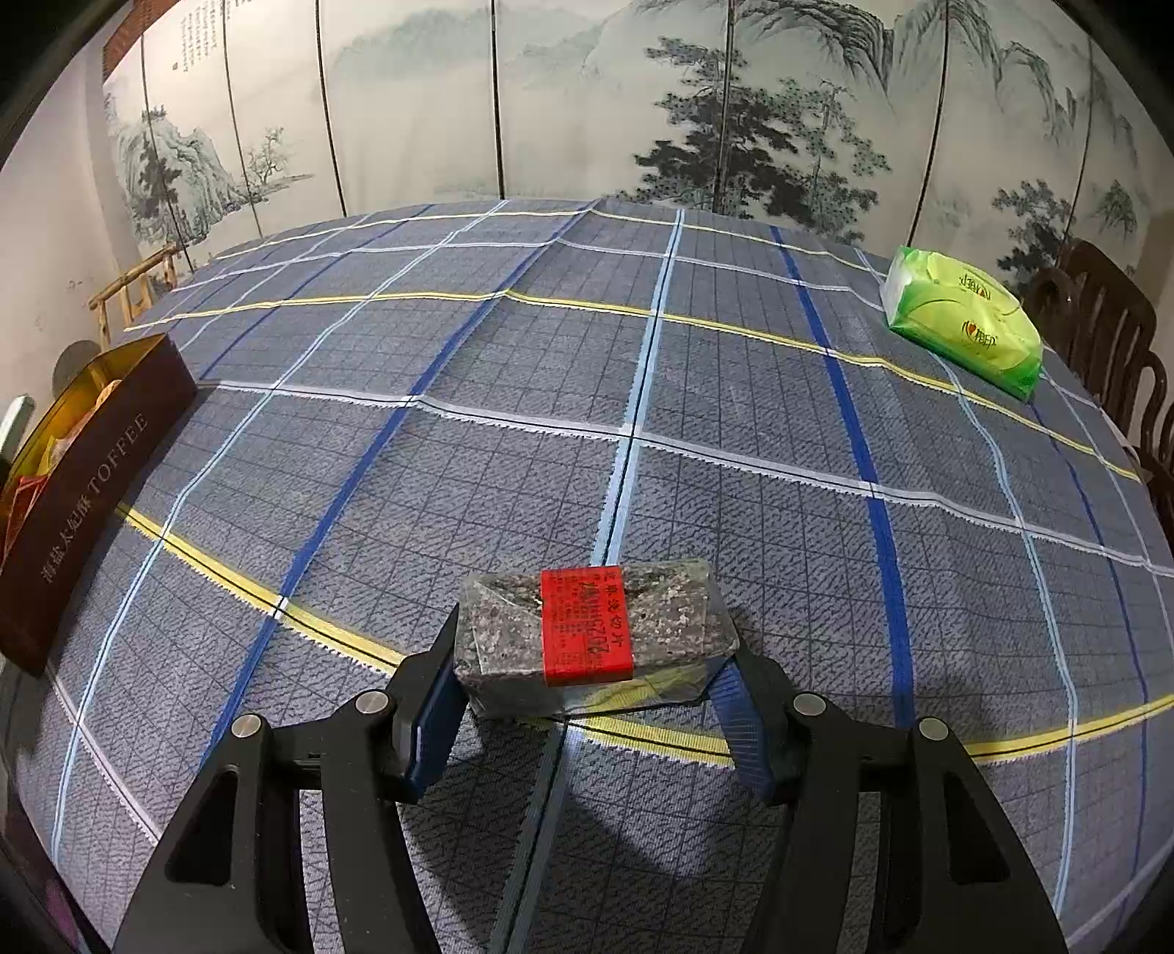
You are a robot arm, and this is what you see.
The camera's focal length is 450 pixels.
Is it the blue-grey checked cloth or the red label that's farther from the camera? blue-grey checked cloth
